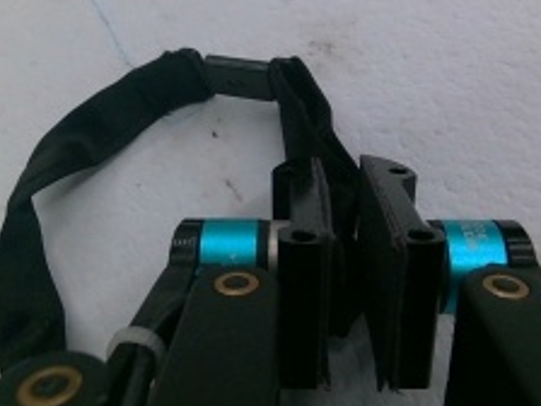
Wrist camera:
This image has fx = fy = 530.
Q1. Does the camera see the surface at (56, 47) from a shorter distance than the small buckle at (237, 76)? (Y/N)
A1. N

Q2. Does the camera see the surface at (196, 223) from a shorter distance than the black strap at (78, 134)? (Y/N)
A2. Y

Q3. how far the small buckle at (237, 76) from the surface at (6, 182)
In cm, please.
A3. 6.9 cm

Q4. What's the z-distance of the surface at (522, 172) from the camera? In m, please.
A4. 0.112 m

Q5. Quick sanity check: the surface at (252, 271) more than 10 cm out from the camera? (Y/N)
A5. N

